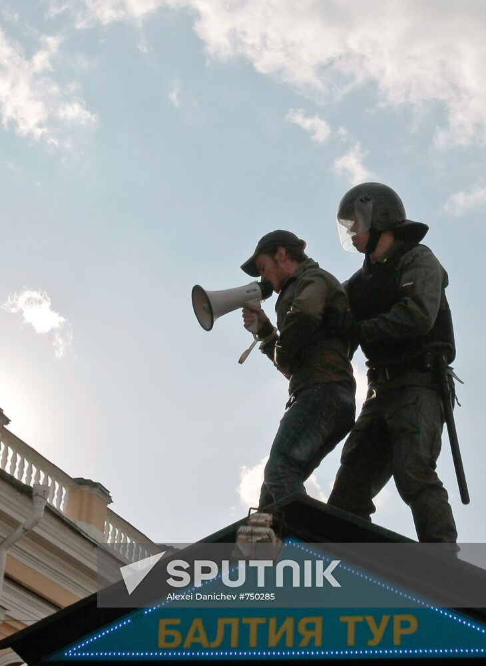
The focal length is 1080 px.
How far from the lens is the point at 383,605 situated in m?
4.26

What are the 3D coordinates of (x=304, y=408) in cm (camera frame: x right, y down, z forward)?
(31, 38, 540)

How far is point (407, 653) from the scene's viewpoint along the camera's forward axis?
413cm

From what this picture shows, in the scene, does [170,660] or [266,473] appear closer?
[170,660]

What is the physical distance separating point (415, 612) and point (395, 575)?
0.55 feet

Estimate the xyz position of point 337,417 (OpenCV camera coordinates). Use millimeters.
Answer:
(471, 424, 5418)

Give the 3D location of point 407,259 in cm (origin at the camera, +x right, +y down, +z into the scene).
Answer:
(87, -39, 575)

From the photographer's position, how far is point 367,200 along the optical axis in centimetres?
593

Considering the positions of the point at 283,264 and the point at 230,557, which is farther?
the point at 283,264

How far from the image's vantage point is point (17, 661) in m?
14.5

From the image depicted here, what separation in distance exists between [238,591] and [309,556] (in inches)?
12.7

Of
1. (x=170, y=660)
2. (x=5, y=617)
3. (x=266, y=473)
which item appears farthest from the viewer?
(x=5, y=617)

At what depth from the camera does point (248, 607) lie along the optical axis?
14.3ft

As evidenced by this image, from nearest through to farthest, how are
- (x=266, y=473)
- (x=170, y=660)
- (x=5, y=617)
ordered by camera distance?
1. (x=170, y=660)
2. (x=266, y=473)
3. (x=5, y=617)

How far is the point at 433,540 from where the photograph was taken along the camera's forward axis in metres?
4.99

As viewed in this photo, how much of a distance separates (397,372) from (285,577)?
5.14 feet

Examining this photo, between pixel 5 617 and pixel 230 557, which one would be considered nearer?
pixel 230 557

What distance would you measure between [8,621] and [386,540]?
10879 mm

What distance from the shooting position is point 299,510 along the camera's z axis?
4547 mm

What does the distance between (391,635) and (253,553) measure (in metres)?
0.64

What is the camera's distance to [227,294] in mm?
5859

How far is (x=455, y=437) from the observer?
18.1 feet

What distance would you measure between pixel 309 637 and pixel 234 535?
0.53 meters
